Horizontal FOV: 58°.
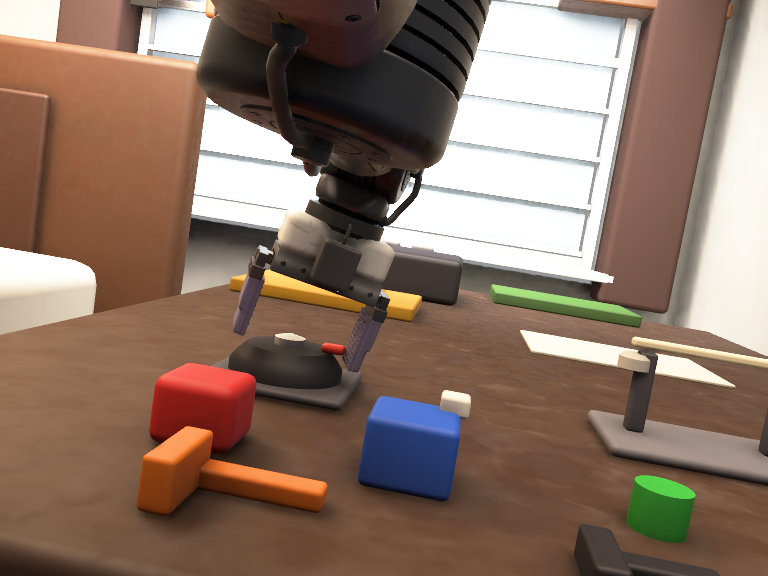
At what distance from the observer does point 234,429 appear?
0.447 m

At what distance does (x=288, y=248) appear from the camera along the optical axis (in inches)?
22.74

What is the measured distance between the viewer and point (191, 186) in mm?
1958

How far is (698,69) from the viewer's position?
221.1 centimetres

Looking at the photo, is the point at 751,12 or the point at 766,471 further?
the point at 751,12

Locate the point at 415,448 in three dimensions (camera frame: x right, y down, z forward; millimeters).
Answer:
(19, 97, 424)

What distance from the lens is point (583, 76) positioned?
2381mm

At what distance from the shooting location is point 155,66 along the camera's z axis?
6.179 ft

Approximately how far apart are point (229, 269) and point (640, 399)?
2.170 m

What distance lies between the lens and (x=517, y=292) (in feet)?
5.968

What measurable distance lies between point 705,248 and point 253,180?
1.565 m

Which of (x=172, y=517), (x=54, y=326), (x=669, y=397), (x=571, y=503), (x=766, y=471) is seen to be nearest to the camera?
(x=172, y=517)

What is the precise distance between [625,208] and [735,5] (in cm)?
80.4

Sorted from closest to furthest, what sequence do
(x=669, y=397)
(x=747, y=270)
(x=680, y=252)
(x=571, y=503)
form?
1. (x=571, y=503)
2. (x=669, y=397)
3. (x=747, y=270)
4. (x=680, y=252)

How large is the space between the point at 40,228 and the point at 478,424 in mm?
1725

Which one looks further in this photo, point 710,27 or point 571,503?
point 710,27

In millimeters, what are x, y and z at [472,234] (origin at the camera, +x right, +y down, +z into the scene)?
(309, -187, 2442)

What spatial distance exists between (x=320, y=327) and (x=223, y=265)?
5.683ft

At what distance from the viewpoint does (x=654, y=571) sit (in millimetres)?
364

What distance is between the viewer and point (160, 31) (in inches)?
99.81

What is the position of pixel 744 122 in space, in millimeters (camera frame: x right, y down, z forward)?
(1096, -503, 2128)

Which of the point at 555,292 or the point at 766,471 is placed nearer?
the point at 766,471

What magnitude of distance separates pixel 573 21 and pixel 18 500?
2.407 m
